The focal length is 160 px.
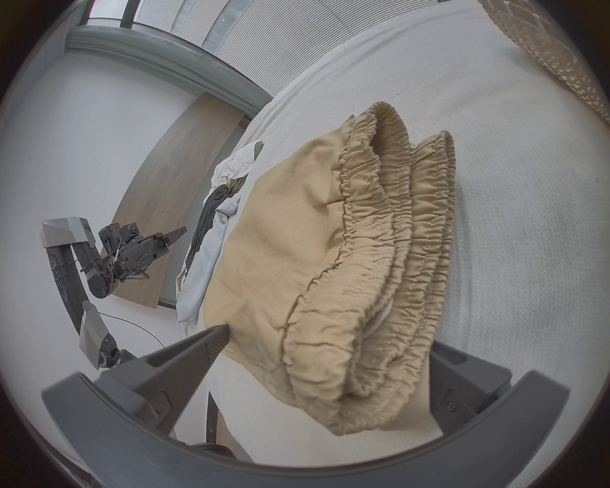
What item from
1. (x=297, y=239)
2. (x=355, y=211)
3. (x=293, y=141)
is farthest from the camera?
(x=293, y=141)

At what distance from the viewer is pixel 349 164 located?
0.084 metres

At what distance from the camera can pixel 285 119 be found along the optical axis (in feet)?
1.280

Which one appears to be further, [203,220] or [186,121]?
[186,121]

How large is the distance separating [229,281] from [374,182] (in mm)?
129

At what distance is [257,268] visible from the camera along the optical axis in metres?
0.125

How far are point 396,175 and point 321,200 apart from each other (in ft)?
0.184

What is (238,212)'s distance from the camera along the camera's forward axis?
1.222 feet

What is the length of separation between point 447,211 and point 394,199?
2.9cm

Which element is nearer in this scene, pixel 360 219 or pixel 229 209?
pixel 360 219

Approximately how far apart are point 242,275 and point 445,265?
13.3cm

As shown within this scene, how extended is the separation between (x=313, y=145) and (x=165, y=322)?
3.849 ft

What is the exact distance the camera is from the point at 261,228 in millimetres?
149

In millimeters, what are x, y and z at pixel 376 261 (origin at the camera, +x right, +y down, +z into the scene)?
(30, 7, 65)

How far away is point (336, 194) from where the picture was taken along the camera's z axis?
9.7 centimetres

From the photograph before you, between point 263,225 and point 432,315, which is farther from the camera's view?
point 263,225

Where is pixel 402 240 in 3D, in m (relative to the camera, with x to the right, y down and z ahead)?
(0.045, -0.002, 0.069)

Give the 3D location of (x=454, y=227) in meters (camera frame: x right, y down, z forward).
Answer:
(0.082, -0.010, 0.070)

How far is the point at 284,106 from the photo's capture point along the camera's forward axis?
46.2 cm

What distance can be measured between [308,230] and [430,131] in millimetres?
127

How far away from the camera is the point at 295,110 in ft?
1.170

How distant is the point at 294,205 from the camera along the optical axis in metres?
0.142

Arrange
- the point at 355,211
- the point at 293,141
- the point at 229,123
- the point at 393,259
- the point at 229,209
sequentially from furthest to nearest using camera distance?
the point at 229,123 > the point at 229,209 > the point at 293,141 > the point at 355,211 > the point at 393,259
